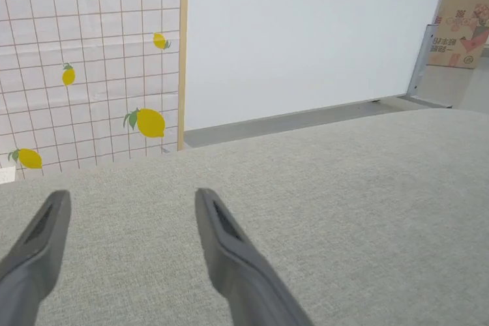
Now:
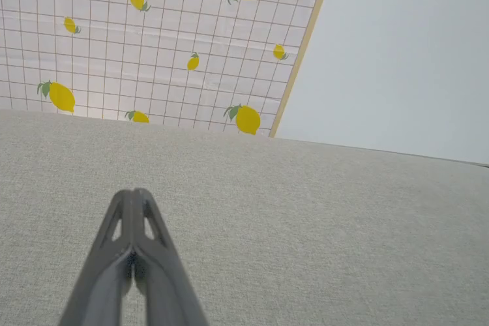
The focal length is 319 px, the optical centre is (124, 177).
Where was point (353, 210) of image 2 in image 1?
[355, 264]
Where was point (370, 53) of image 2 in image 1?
[248, 21]
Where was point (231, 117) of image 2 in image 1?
[132, 124]
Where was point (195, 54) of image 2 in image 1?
[67, 65]
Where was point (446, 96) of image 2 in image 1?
[327, 45]
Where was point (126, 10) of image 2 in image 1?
out of view
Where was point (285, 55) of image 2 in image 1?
[167, 43]
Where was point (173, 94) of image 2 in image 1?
[58, 118]
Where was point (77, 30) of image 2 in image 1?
out of view
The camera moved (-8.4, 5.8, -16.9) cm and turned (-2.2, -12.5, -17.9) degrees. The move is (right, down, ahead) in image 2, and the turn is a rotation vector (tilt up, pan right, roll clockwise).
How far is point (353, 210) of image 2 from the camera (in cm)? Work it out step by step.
Match in image 1: (355, 264)
Lens distortion: small
Without the rotation = (355, 264) rotated by (2.2, 12.5, 17.9) degrees = (429, 358)
Shift in y = 358 - 210 = 148 px
Pixels from centre = 358 - 177 = 181 px
Depth = (focal length × move down - pixels from centre × move ahead) / shift = (319 × 5.8 - 181 × (-16.9)) / 148 = (1850.2 - (-3058.9)) / 148 = 4909.1 / 148 = 33.2 cm
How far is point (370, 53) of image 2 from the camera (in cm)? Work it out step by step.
Match in image 1: (248, 21)
Lens distortion: too large to triangulate
Depth ≈ 102.0 cm
